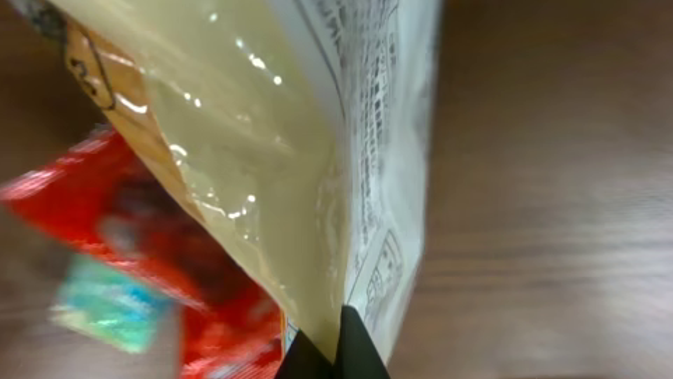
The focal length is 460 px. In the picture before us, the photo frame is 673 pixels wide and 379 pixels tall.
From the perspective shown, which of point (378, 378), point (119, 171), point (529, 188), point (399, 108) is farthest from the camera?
point (529, 188)

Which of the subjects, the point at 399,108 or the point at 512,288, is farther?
the point at 512,288

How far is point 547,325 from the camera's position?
0.276 meters

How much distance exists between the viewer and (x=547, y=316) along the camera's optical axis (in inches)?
10.78

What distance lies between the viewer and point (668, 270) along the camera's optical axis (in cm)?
26.2

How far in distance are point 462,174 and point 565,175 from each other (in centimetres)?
5.6

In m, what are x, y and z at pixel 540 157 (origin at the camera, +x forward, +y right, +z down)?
(0.239, 0.108, -0.017)

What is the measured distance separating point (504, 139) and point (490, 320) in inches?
4.42

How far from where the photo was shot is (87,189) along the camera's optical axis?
0.632 ft

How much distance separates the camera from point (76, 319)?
242 mm

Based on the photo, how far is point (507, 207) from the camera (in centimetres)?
24.9

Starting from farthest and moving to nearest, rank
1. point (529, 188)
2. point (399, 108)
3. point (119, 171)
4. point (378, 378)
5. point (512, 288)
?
1. point (512, 288)
2. point (529, 188)
3. point (399, 108)
4. point (119, 171)
5. point (378, 378)

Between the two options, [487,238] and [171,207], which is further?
[487,238]

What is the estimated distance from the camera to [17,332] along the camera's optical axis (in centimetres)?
28.1

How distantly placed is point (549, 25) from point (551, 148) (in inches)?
2.47

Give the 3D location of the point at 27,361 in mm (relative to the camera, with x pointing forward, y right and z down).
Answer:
(289, -195, 109)

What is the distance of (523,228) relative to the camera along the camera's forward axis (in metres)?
0.254

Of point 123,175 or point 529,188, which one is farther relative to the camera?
point 529,188

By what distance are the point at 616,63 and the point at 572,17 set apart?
3.3cm

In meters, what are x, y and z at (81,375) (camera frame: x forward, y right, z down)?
(0.292, -0.162, 0.119)

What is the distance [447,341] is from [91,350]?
221mm

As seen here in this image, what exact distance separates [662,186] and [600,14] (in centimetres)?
10.1

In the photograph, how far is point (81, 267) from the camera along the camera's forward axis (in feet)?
0.768
